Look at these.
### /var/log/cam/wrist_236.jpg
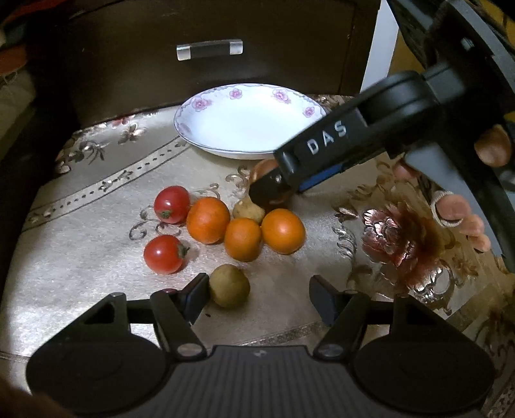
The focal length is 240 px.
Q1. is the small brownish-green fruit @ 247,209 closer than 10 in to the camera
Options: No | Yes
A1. Yes

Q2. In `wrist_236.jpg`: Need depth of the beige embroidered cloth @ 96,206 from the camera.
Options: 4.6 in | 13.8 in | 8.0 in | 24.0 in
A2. 8.0 in

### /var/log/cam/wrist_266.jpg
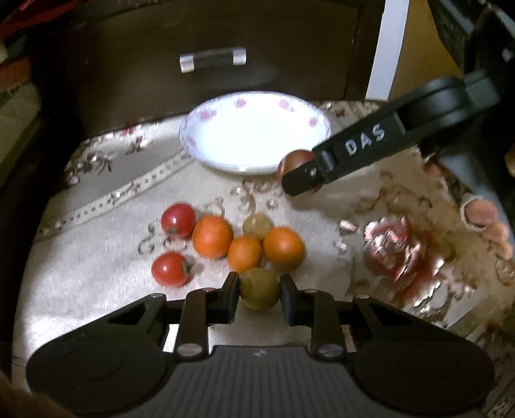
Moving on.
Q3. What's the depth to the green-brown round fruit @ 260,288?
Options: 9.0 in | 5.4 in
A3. 5.4 in

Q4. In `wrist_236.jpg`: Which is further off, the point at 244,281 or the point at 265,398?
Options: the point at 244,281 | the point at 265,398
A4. the point at 244,281

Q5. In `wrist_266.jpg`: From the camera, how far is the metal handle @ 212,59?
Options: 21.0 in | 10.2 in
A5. 10.2 in

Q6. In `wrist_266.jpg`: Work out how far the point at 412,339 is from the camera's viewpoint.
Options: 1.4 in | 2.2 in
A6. 2.2 in

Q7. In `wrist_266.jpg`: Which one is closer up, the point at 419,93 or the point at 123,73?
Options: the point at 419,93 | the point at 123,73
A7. the point at 419,93

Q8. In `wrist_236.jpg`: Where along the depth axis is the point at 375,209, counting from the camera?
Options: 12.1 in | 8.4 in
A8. 8.4 in

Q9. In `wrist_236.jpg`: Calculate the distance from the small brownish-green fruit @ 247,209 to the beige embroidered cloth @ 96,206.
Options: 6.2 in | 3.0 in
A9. 6.2 in

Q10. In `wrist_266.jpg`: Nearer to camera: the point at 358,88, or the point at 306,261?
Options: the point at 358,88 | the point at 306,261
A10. the point at 306,261

